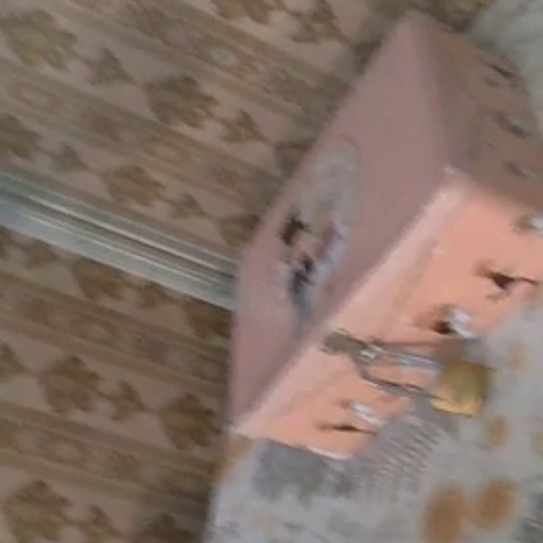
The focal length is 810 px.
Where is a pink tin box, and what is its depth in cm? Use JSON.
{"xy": [420, 219], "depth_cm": 40.3}
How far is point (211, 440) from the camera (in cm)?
90.5
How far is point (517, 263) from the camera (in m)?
0.42
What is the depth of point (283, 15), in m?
0.64
